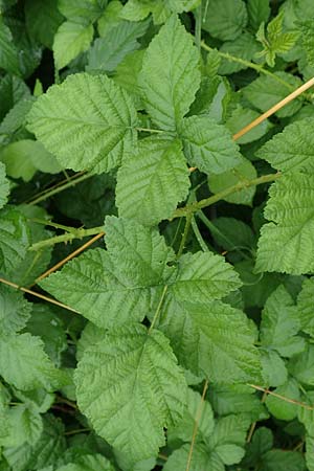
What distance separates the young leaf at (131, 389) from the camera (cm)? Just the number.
52.0
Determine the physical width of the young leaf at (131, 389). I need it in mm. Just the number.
63
